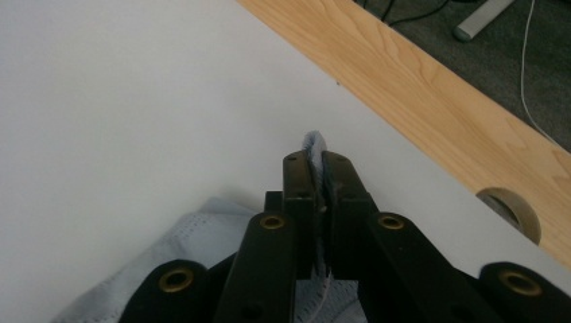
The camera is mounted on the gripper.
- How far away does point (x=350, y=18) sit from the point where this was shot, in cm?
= 27.2
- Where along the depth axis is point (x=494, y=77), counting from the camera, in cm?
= 103.6
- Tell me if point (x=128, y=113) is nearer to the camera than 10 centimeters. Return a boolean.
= False
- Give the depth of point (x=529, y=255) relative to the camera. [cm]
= 18.5
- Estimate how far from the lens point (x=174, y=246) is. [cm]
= 16.4
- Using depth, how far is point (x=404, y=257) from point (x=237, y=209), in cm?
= 12.8
